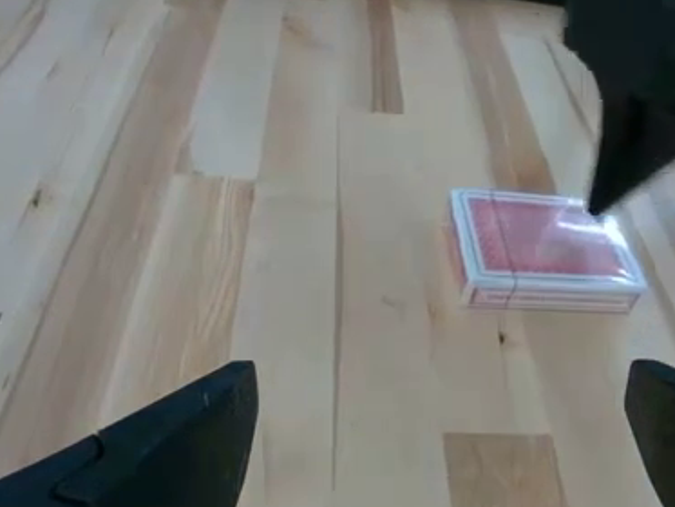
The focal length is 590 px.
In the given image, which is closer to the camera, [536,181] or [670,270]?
[670,270]

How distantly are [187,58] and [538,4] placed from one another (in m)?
0.332

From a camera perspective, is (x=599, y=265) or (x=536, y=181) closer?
(x=599, y=265)

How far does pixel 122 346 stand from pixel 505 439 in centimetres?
16.1

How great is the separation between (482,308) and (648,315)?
89 millimetres

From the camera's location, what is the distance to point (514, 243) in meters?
0.284

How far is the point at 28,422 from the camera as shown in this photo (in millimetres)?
222

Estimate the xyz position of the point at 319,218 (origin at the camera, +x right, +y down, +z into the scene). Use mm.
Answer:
(-9, -18, 312)

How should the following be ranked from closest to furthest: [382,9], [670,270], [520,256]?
[520,256]
[670,270]
[382,9]

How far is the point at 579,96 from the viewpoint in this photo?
43.1 centimetres

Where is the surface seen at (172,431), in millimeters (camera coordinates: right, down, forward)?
(-21, 23, 77)

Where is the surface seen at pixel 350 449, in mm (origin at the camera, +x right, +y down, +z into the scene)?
(5, 75, 222)

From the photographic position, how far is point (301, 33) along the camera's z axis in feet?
1.472

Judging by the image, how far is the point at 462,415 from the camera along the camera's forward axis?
0.236 meters

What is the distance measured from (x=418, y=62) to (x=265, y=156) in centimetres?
16.4

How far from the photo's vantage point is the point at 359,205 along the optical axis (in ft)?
1.055

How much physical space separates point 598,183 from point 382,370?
0.442 ft

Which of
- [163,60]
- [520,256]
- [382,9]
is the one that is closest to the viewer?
[520,256]

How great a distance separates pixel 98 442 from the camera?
7.4 centimetres

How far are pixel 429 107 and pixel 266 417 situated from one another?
249 millimetres

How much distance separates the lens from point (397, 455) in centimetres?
22.2

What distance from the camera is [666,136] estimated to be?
23.3 centimetres

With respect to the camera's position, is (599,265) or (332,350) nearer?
(332,350)
